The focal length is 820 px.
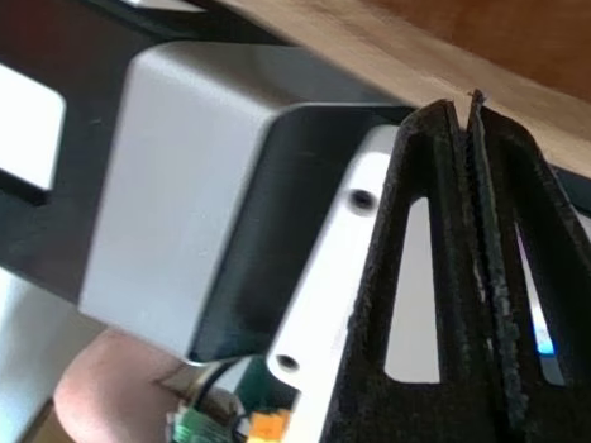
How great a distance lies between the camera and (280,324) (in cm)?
36.1

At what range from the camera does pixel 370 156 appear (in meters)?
0.29

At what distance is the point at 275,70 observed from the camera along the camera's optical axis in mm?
295

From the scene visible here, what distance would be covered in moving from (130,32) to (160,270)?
0.10m

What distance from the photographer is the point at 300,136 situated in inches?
11.55

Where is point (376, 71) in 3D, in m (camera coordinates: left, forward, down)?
(-0.016, 0.158, -0.029)

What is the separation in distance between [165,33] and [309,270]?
106mm

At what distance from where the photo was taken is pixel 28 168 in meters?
0.35

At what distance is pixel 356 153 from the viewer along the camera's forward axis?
302mm

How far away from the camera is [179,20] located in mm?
296

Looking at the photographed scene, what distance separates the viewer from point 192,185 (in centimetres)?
31.1

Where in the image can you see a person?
(113, 399)

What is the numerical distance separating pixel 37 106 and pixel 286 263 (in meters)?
0.12

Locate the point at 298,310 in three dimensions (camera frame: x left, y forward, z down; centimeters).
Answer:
(-0.2, 32.2, 3.4)

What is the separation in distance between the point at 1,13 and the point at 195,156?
0.09m
